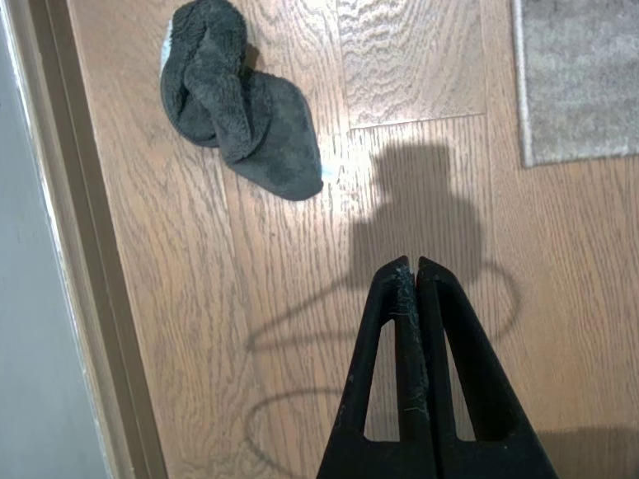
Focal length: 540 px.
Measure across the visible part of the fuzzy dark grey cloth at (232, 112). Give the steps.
True size ≈ 9.6 cm
Opposite edges: (193, 142), (278, 77)
Size in the image = sqrt((278 - 193)^2 + (142 - 77)^2) = 107 px
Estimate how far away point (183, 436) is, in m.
0.583
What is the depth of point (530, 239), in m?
0.521
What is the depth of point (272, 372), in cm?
56.2
